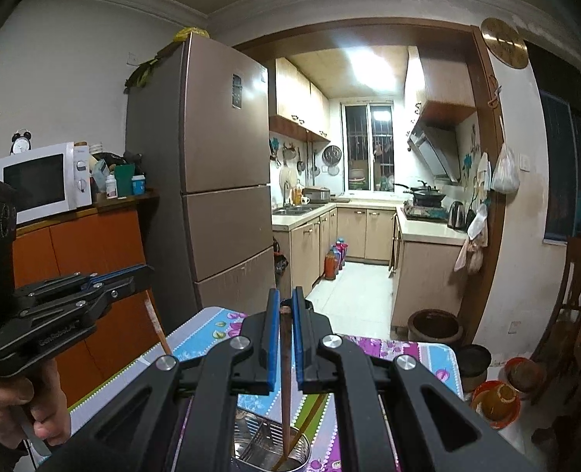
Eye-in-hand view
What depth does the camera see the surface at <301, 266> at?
Roughly 79.4 in
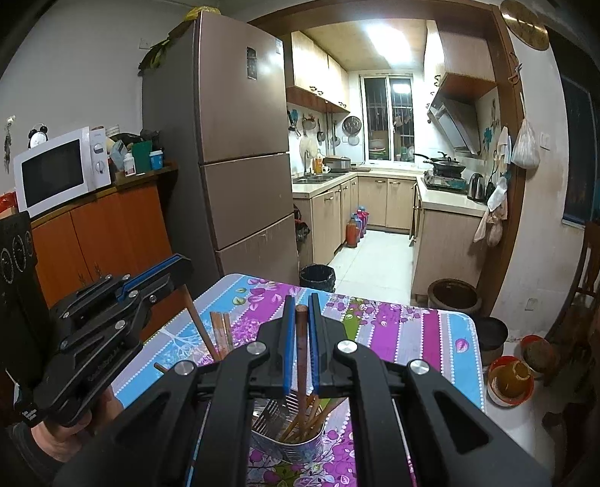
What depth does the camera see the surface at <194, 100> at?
Roughly 26.9 in
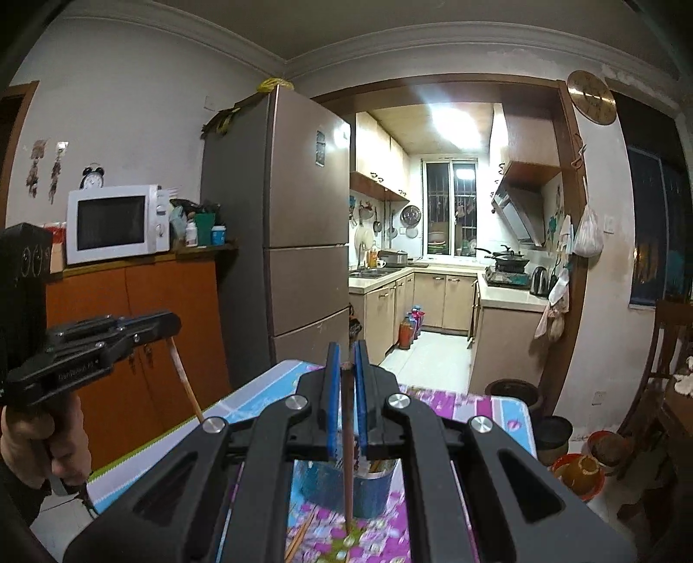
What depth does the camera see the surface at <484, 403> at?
Roughly 23.2 in
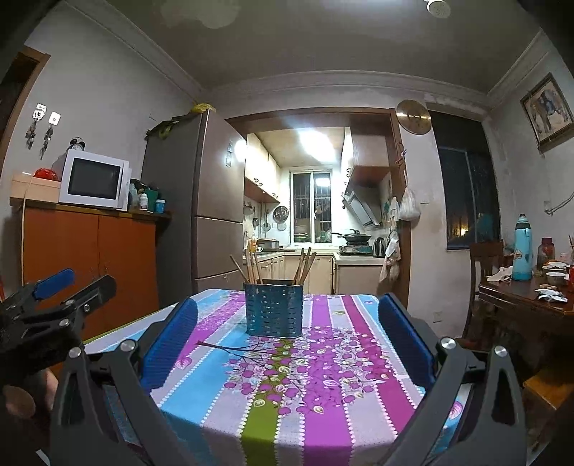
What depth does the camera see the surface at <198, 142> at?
Roughly 45.9 in
